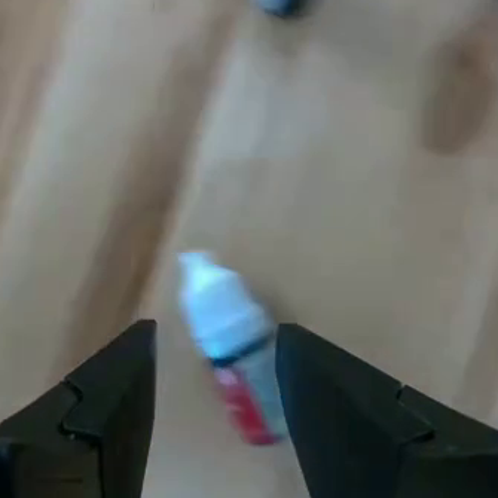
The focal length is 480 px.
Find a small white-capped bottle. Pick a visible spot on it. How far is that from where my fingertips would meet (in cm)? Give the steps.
Where the fingertips would meet: pixel (226, 348), depth: about 11.0 cm
Small white-capped bottle: pixel (232, 326), depth: about 11.8 cm
Ahead = object depth - fingertip depth = 11.8 - 11.0 = 0.8 cm
Right of the fingertips: about 0.2 cm
Down from the fingertips: about -0.4 cm
Distance = sqrt(ahead^2 + right^2 + down^2) = sqrt(0.8^2 + 0.2^2 + (-0.4)^2) = 0.9 cm
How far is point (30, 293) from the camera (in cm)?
12.5
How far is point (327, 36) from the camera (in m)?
0.13
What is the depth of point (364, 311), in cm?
12.8
